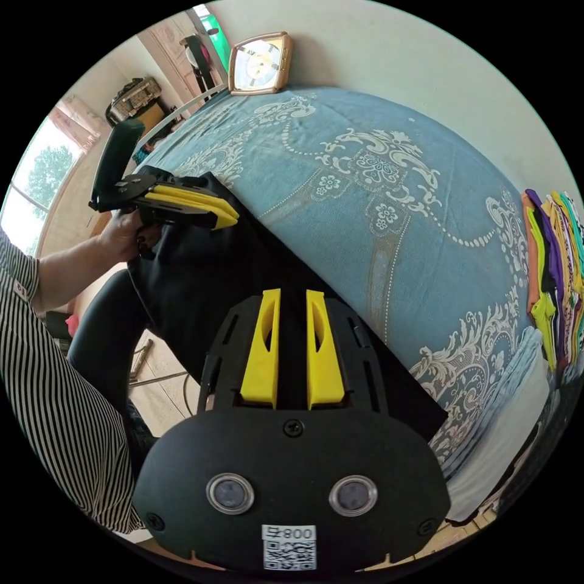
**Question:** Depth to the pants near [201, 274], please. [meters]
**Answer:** 0.296

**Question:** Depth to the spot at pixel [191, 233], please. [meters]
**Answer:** 0.316

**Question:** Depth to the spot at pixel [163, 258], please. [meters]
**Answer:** 0.317

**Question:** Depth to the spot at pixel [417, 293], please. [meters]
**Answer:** 0.238

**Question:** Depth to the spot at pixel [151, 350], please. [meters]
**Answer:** 1.049

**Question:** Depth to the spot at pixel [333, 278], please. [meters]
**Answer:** 0.264

